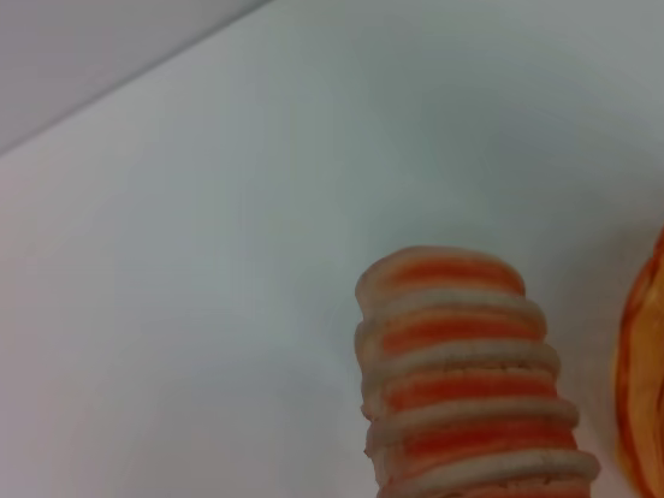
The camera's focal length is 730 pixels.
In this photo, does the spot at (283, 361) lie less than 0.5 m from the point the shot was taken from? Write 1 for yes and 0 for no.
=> 1
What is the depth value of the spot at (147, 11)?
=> 0.339 m
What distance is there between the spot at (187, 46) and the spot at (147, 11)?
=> 0.036 m
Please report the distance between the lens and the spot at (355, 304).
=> 0.313 m
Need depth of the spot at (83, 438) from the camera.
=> 0.289 m
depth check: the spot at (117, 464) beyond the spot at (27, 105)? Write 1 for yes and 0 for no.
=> 0
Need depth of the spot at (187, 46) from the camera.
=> 0.373 m
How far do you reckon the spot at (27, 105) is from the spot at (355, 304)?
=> 0.177 m
